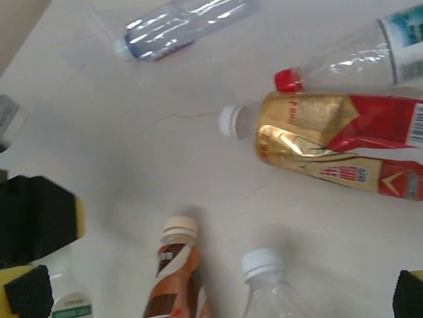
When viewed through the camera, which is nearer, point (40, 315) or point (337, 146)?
point (40, 315)

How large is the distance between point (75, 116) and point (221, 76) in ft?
0.735

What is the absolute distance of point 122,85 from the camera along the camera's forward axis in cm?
48.9

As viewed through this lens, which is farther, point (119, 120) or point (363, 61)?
point (119, 120)

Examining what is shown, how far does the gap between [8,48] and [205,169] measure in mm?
591

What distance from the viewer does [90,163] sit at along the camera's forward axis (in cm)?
44.6

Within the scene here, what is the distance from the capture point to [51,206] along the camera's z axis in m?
0.258

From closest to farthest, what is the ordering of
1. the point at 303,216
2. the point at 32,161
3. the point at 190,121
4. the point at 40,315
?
the point at 40,315 < the point at 303,216 < the point at 190,121 < the point at 32,161

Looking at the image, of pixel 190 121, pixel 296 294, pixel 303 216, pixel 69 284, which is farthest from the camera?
pixel 190 121

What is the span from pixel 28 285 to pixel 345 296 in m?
0.243

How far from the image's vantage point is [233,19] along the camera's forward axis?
44.7 cm

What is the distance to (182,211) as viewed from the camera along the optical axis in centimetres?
35.9

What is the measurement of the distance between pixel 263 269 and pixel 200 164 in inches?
5.94

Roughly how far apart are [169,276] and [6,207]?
0.129 m

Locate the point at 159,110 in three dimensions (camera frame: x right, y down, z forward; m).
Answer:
(-0.064, -0.060, 0.437)

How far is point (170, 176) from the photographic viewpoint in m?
0.385

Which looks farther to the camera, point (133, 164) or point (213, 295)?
point (133, 164)

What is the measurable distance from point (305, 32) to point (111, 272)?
1.092ft

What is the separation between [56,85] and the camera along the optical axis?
55.7cm

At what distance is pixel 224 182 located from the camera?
35.4cm

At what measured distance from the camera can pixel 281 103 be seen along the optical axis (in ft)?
0.952

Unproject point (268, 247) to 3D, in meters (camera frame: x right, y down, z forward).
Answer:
(0.050, 0.077, 0.307)

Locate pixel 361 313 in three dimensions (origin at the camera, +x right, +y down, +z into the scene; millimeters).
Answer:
(110, 113, 256)
